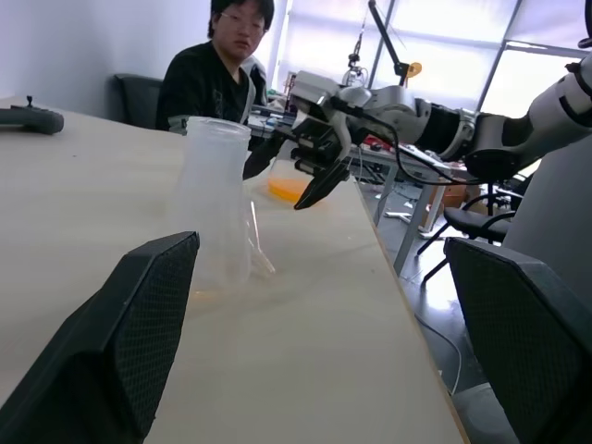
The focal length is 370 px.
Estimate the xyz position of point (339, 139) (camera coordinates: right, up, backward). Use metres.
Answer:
(0.048, 0.089, -0.381)

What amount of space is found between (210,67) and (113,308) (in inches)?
43.92

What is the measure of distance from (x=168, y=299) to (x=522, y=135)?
44.0cm

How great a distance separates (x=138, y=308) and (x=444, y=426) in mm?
227

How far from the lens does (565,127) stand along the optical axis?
36.1 centimetres

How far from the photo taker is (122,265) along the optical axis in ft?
0.240

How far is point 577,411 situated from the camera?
59mm

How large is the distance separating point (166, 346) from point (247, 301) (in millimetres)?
222

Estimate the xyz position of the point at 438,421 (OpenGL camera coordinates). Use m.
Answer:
(0.091, -0.123, -0.226)

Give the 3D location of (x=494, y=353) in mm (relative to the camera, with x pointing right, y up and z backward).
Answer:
(43, -28, -77)

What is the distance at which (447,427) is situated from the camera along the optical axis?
22.2cm

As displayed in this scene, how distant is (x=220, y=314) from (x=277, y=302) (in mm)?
51

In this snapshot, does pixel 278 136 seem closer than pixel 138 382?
No

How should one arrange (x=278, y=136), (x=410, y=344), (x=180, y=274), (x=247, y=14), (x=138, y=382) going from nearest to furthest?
(x=138, y=382) < (x=180, y=274) < (x=410, y=344) < (x=278, y=136) < (x=247, y=14)

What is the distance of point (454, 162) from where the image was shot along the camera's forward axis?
0.444m

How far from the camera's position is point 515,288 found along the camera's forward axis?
7.2 cm

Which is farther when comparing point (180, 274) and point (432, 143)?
point (432, 143)

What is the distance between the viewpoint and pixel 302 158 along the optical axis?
0.402 meters

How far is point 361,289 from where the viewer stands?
1.187 feet

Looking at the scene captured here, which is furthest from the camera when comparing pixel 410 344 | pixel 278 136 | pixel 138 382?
pixel 278 136

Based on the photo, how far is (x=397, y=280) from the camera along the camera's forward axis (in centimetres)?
39.5

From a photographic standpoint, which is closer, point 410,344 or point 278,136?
point 410,344

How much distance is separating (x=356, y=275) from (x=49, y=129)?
557 millimetres
